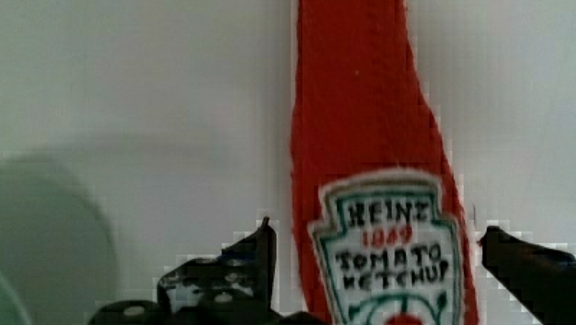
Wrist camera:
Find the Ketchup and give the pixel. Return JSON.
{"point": [372, 168]}
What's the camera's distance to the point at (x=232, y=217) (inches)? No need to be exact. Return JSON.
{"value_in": 8}
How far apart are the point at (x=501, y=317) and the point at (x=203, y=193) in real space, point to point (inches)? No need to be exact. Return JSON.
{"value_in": 6}
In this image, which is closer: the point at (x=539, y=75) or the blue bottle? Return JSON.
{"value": null}
